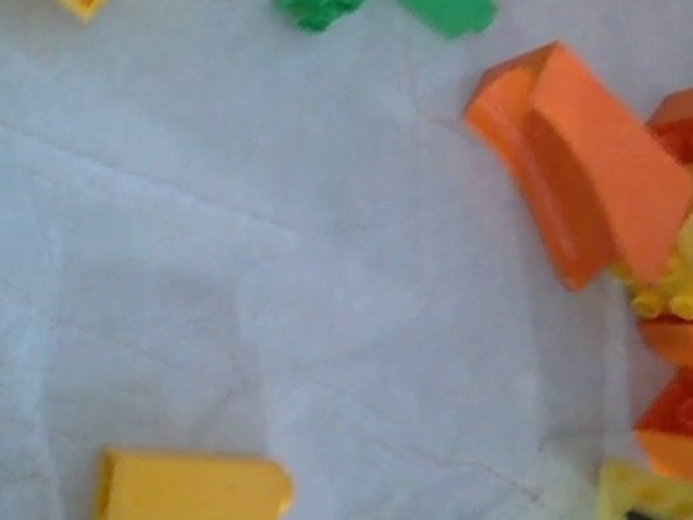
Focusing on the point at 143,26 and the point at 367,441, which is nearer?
the point at 143,26

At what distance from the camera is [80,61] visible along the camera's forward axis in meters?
0.188

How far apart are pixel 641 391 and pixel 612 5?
0.415ft

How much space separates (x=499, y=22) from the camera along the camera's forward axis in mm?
244

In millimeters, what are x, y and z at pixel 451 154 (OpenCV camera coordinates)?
(30, -30, 233)

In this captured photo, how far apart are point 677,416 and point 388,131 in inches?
5.14

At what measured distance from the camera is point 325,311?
212 mm

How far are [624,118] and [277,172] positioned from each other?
0.096 m

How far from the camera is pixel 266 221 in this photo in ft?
0.677

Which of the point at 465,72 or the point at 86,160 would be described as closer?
the point at 86,160

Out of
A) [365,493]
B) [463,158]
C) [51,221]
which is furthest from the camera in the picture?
[463,158]

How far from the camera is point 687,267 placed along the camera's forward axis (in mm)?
234

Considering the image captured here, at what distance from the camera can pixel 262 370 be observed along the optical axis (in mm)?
203

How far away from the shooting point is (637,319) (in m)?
0.264

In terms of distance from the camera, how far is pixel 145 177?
7.60 inches

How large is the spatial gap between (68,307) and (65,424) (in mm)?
26

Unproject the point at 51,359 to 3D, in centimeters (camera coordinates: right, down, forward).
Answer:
(-6.3, 2.2, 18.2)

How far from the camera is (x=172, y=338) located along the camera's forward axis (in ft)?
0.636

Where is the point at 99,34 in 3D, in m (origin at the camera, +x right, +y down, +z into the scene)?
(-0.055, -0.050, 0.190)

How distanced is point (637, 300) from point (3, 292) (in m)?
0.182

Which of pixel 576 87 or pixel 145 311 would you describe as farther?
pixel 576 87

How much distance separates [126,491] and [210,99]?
9.2 centimetres

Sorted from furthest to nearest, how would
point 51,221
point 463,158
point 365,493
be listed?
point 463,158 → point 365,493 → point 51,221
